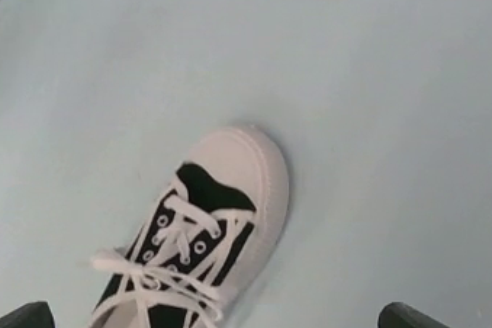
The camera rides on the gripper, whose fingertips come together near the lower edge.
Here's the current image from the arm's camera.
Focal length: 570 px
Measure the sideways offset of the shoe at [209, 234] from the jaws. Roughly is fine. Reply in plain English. Around 5 mm left.
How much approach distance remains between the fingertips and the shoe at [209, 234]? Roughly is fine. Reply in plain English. 191 mm along the approach axis.
